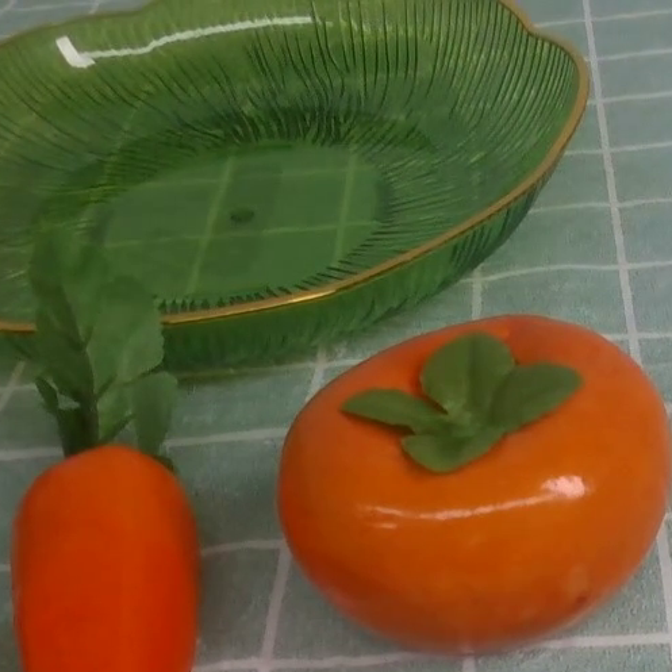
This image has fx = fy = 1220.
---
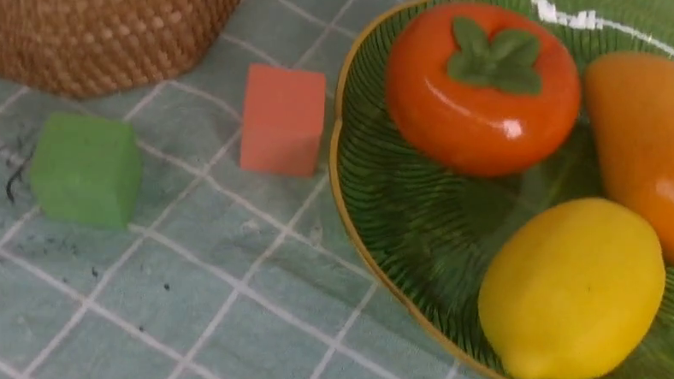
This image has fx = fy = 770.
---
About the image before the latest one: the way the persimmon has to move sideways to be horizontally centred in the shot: left.
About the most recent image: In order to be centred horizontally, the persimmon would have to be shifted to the left.
